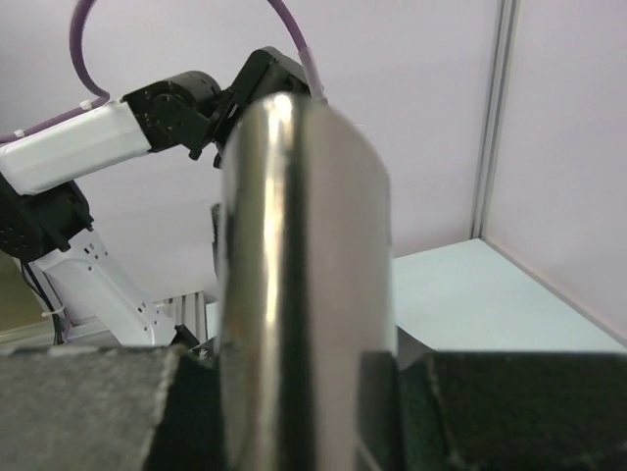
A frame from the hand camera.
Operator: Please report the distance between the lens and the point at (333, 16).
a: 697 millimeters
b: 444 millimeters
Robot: a
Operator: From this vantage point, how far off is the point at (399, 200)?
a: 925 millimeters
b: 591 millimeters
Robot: a
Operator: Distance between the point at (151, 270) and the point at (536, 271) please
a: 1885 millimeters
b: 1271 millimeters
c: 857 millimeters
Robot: c
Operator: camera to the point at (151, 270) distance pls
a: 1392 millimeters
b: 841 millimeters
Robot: b
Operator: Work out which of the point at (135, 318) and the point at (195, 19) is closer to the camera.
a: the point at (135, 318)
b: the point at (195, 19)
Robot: a
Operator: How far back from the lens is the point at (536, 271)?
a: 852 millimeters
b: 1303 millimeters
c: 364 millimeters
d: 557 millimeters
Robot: a
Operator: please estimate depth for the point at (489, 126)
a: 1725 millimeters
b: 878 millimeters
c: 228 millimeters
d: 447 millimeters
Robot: b
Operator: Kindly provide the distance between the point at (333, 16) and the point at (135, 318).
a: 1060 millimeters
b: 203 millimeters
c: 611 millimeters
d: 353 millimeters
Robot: c
